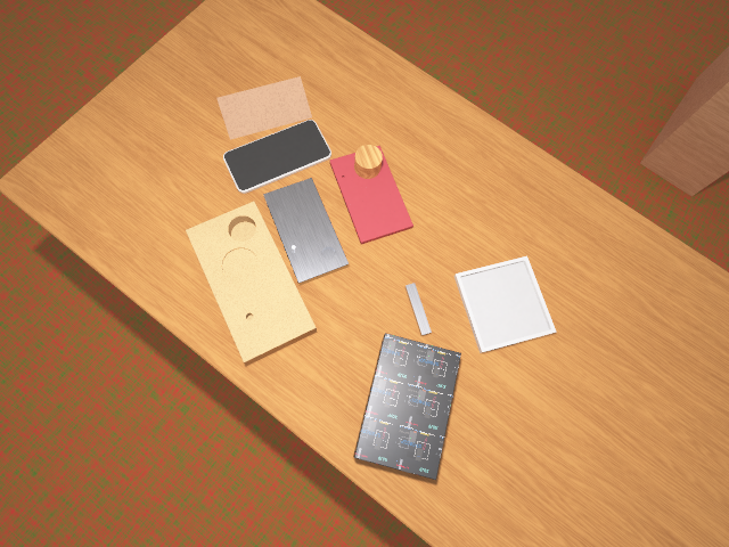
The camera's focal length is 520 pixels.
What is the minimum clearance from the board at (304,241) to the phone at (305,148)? About 1.7 cm
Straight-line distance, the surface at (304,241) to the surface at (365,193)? About 11.6 cm
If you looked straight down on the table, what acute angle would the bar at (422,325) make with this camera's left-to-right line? About 73°
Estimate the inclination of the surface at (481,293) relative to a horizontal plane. About 0°
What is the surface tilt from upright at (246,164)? About 90°
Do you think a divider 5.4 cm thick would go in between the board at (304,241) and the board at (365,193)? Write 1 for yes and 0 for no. 0
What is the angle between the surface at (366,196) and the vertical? About 90°
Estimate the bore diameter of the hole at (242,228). About 3.8 cm
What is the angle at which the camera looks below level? About 72°
